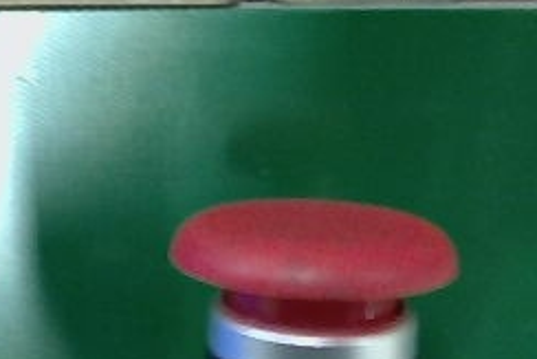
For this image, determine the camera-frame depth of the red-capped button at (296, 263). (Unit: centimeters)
About 14.0 centimeters
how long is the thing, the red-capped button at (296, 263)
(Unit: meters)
About 0.041 meters
